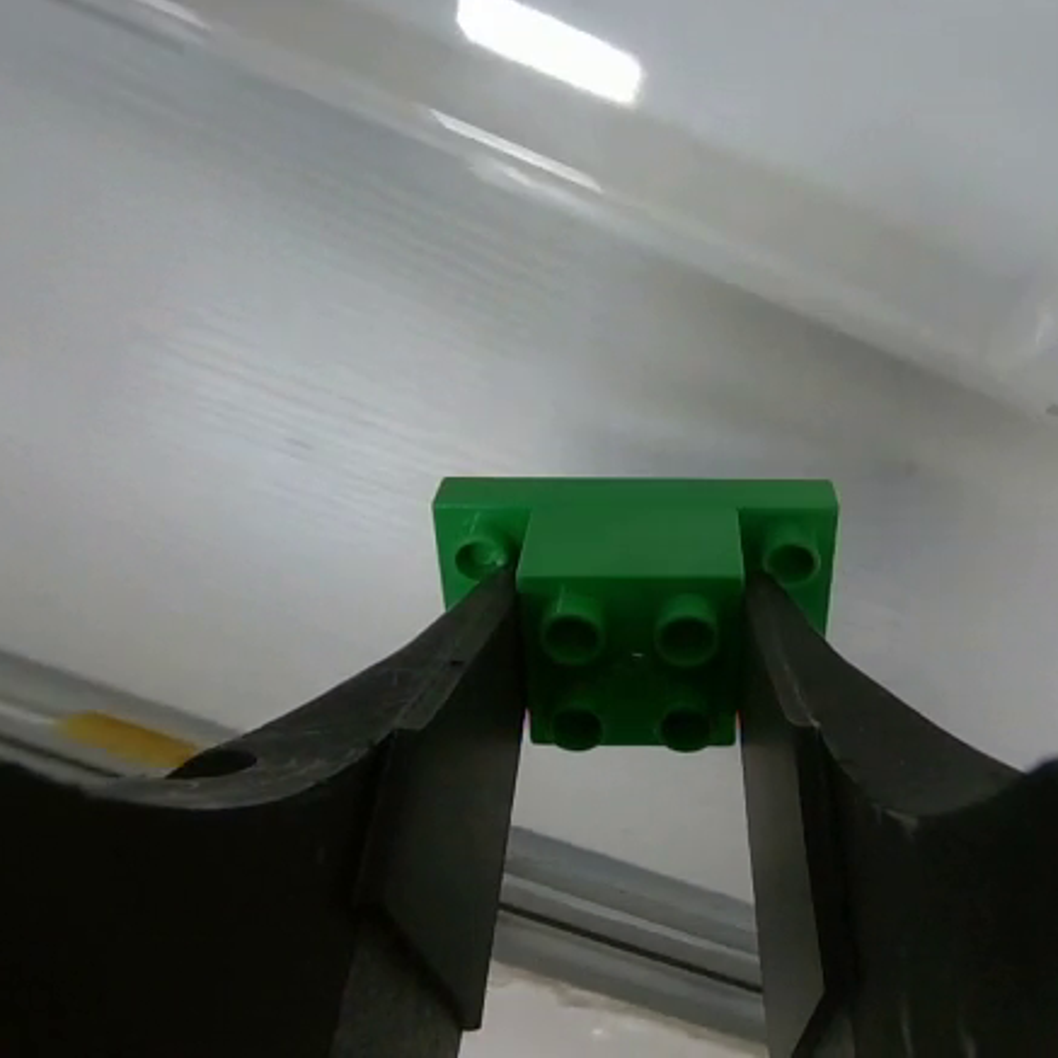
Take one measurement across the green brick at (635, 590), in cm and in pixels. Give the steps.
Physical size ≈ 4.0 cm
Opposite edges: (635, 480), (635, 744)
Size in the image = 744 - 480 = 264 px
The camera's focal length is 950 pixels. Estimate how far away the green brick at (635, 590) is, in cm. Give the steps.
Depth = focal length · physical size / size in the image = 950 · 4.0 / 264 = 14.4 cm
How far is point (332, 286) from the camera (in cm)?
21.8
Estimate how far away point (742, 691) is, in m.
0.136
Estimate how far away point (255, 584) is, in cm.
24.3
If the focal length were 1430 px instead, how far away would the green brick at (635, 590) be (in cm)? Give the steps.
Depth = focal length · physical size / size in the image = 1430 · 4.0 / 264 = 21.7 cm
